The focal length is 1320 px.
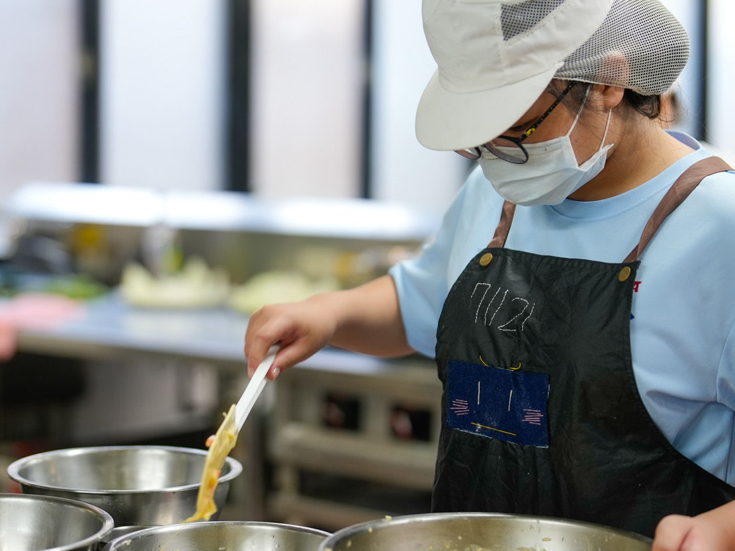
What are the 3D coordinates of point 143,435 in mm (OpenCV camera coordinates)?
(-722, 517, 4251)

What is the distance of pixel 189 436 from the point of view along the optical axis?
419 cm

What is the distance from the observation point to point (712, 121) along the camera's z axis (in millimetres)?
8919

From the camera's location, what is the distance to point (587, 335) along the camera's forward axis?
160cm

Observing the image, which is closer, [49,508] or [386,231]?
[49,508]

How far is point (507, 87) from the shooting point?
1.54 meters

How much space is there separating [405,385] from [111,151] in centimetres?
278

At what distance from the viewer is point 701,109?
8.70 m

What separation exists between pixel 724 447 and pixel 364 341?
56cm

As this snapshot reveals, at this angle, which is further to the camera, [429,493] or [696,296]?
[429,493]

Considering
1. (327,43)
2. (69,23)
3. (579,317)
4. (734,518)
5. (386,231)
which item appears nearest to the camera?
(734,518)

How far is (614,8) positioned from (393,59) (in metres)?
5.20

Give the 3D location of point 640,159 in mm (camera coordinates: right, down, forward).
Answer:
(336, -144, 1650)

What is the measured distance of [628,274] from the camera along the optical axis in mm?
1592

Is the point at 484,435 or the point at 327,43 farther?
the point at 327,43

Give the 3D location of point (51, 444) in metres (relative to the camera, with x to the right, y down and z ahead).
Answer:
(-0.98, 0.52, 4.06)

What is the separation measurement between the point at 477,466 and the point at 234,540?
376mm

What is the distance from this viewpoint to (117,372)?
14.3 ft

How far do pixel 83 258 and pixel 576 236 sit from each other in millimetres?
3240

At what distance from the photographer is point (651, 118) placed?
65.5 inches

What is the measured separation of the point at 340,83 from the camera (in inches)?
254

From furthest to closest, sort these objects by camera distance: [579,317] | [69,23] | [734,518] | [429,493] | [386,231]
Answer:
1. [69,23]
2. [386,231]
3. [429,493]
4. [579,317]
5. [734,518]

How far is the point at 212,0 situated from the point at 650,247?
4.55 meters
